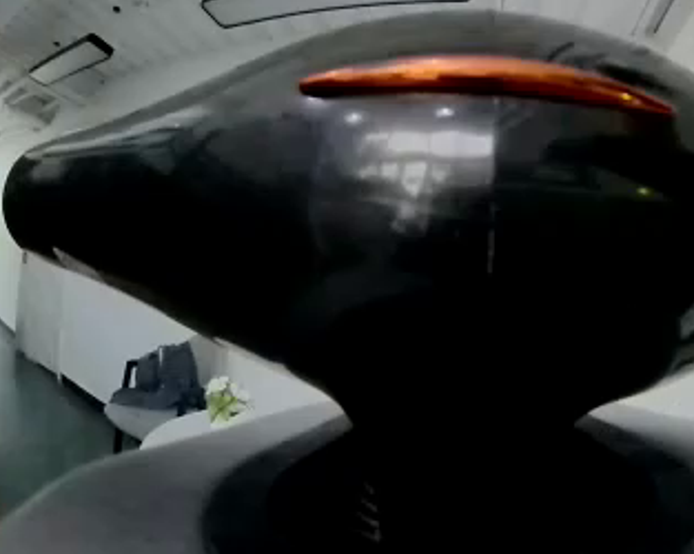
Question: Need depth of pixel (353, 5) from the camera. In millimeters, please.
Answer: 1080

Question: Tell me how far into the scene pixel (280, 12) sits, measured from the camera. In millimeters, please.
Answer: 1192

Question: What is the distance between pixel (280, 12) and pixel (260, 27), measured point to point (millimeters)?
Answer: 696

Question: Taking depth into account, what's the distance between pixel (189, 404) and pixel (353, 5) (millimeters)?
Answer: 1921

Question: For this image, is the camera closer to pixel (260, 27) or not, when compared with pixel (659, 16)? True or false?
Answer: False.

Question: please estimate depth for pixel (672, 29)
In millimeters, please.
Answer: 825

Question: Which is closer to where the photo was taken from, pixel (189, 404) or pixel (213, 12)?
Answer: pixel (213, 12)

